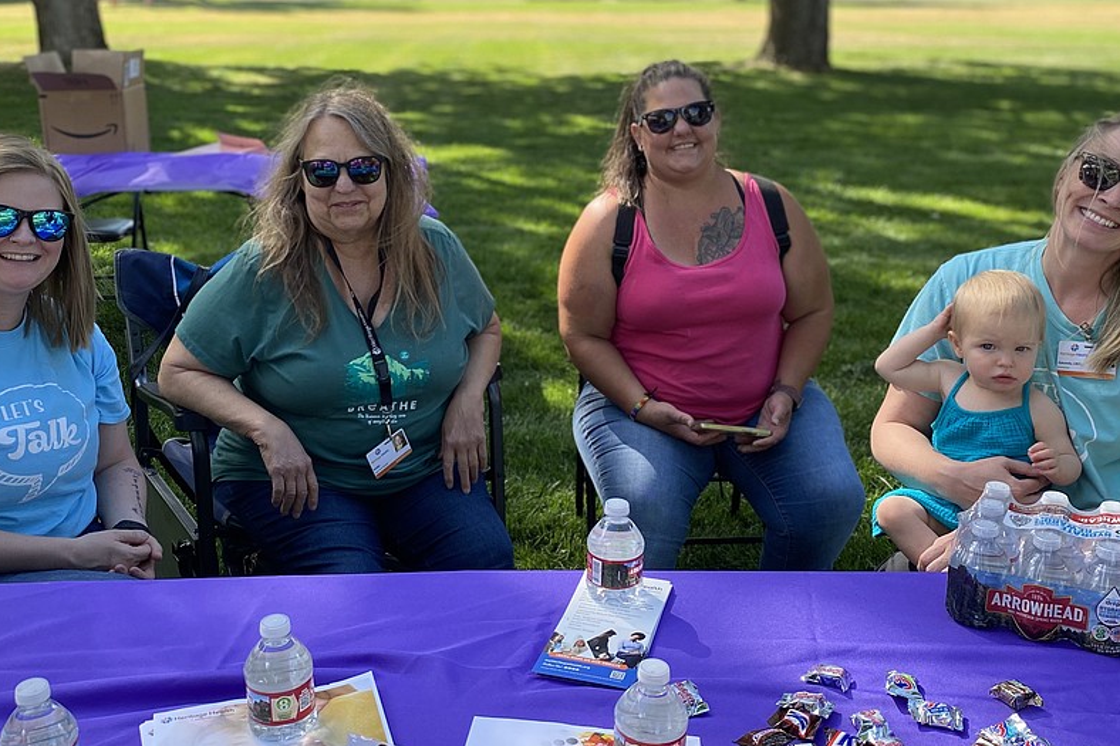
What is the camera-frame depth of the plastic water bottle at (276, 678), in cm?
164.7
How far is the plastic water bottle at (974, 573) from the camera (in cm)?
192.5
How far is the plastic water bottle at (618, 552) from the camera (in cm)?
200.2
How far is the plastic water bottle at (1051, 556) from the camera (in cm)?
187.9
